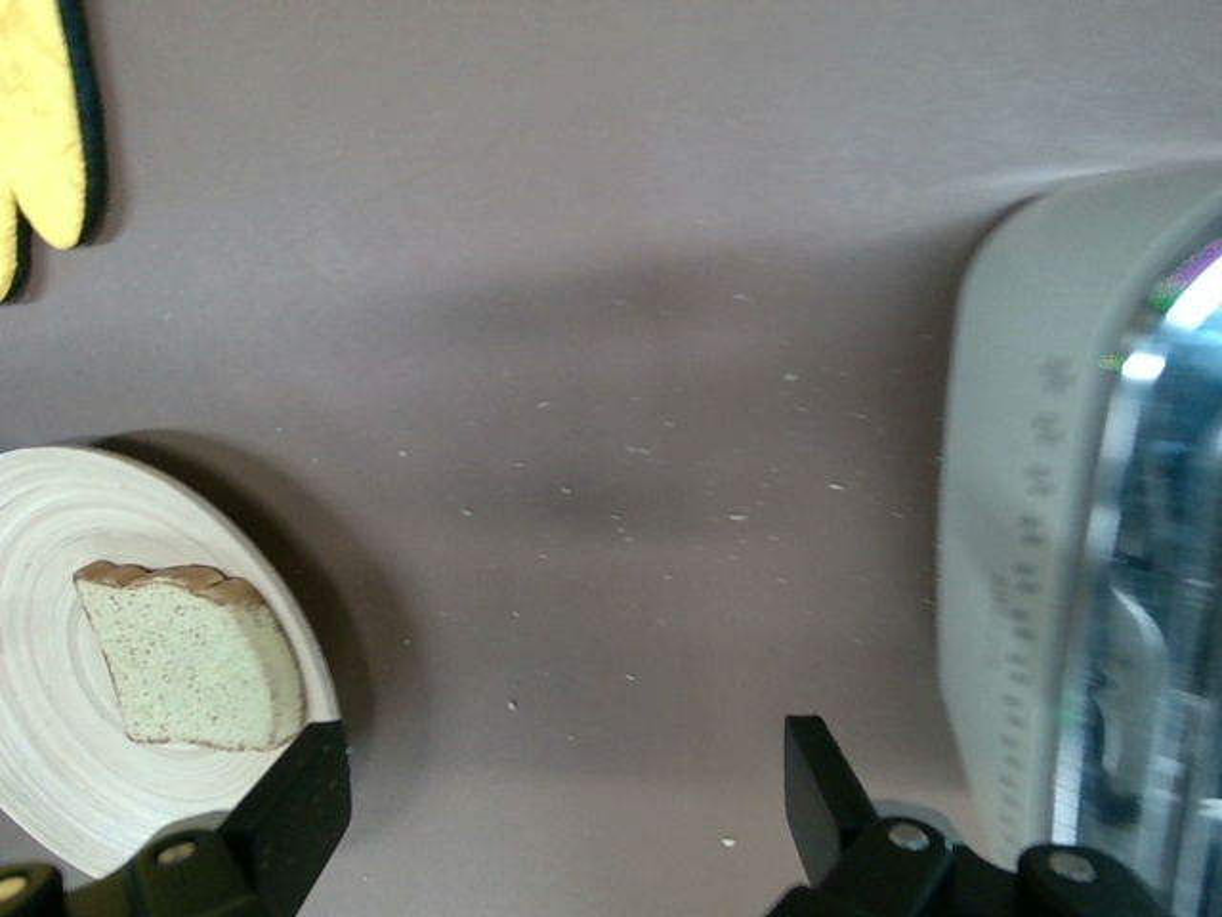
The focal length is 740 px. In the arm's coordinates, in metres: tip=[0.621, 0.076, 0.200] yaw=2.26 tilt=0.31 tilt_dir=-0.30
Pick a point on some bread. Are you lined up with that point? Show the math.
Bread: pixel (201, 663)
Where the gripper would land: (699, 469)
Gap right in the picture ≈ -0.266 m
Gap up in the picture ≈ -0.115 m
Picture right, in the arm's axes = (cos(yaw), sin(yaw)) = (cos(2.26), sin(2.26)) = (-0.636, 0.772)
Picture up, in the arm's axes = (-sin(yaw), cos(yaw)) = (-0.772, -0.636)
Move = gap right × picture right + gap up × picture up = -0.266 × (-0.636, 0.772) + (-0.115) × (-0.772, -0.636) = (0.258, -0.132) m
Goal = tip + move = (0.621, 0.076) + (0.258, -0.132) = (0.879, -0.056) m
Length of the move = √(0.258² + (-0.132)²) = 0.290 m
Lined up (within 0.02 m)? 0.290 ≥ 0.02, so no
